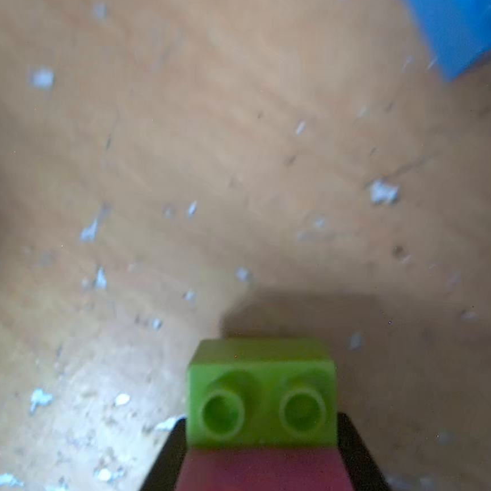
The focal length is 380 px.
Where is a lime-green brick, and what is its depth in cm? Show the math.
Location: (261, 395)
Endpoints: (187, 394), (337, 391)
Span in the image = √((337 - 187)² + (394 - 391)²) = 150 px
True span ≈ 3.0 cm
Depth = focal length × true span / span in the image = 380 × 3.0 / 150 = 7.6 cm
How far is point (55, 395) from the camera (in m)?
0.107
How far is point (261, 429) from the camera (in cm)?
7.5
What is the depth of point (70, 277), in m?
0.108
